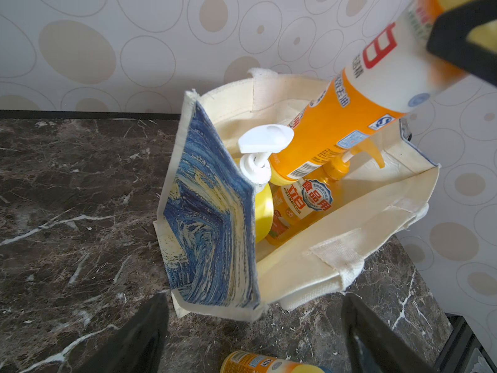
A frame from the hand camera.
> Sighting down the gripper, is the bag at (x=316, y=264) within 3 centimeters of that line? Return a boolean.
false
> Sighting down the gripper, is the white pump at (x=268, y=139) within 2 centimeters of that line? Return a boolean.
false
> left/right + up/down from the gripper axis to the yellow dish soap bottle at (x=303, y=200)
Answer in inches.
3.1 inches to the right, then 3.2 inches down
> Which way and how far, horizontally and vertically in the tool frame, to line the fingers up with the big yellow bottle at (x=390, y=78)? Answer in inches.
3.3 inches to the right, then 3.4 inches up
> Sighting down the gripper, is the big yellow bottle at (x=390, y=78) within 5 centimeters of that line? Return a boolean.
false
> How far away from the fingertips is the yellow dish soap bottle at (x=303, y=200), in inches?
10.0 inches
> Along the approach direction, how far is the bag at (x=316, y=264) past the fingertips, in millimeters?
54 millimeters
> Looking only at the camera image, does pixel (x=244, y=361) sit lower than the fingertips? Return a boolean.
true
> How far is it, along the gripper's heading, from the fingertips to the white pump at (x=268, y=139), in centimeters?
10.0 centimeters
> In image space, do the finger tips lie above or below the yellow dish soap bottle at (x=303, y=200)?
below
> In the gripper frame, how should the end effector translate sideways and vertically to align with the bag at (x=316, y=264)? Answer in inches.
1.8 inches to the right, then 1.3 inches down
